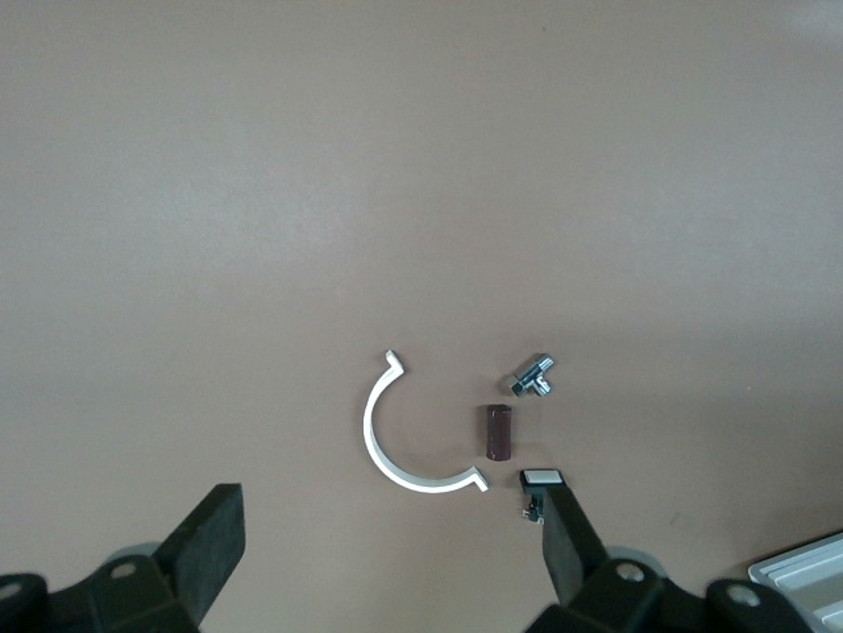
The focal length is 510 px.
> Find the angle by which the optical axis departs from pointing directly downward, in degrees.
~6 degrees
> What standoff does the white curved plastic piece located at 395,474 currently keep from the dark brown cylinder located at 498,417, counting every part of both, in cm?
~2 cm
